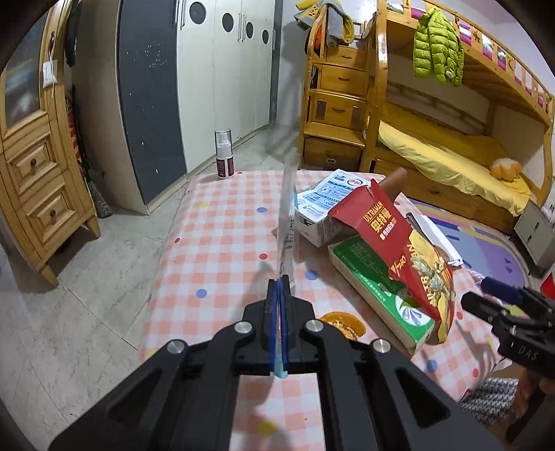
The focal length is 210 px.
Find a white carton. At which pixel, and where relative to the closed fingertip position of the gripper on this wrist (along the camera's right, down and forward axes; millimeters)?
(322, 207), offset (53, -65, 110)

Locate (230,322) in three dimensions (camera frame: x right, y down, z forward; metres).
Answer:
(-0.044, 0.083, 0.188)

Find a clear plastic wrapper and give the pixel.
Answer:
(287,222)

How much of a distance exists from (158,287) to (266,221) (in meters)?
0.172

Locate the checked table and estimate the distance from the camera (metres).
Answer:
(222,243), 0.268 metres

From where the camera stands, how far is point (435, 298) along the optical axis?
0.551 ft

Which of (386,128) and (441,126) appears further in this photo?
(441,126)

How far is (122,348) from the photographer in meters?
0.488

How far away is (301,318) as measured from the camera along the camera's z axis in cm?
8.5

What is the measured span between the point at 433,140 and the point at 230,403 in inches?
94.13

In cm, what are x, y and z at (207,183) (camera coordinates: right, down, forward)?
(-13.4, -9.9, 39.2)

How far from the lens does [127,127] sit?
2.219 ft

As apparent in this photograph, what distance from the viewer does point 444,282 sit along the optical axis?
18.1 centimetres

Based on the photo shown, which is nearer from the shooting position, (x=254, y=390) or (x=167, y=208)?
(x=254, y=390)

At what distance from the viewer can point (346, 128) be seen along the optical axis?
142.6 centimetres

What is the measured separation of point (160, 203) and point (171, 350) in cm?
119.2

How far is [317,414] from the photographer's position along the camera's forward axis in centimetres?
12.3

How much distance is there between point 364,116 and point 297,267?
1.563 metres

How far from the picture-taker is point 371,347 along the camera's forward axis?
6.3 centimetres

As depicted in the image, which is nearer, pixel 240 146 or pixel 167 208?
pixel 167 208
